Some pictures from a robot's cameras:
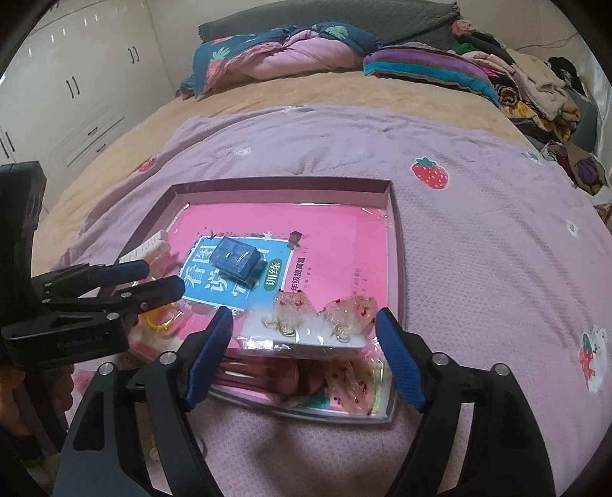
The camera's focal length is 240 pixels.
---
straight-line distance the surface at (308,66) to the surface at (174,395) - 124.7 centimetres
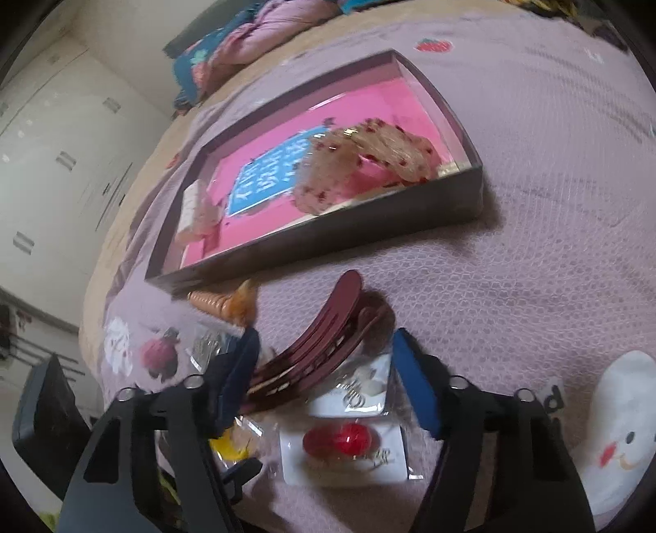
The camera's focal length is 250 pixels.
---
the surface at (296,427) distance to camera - 12.0 centimetres
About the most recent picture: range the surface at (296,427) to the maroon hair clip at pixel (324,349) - 5.3 centimetres
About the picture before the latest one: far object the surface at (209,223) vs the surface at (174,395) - the surface at (209,223)
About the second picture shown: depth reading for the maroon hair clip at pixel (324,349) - 11.5 centimetres
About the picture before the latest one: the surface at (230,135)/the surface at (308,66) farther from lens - the surface at (308,66)
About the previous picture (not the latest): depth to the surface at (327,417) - 11.5 centimetres
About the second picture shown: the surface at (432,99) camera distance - 14.6 centimetres
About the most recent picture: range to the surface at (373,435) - 10.3 centimetres
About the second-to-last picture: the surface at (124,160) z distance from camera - 61.9 centimetres
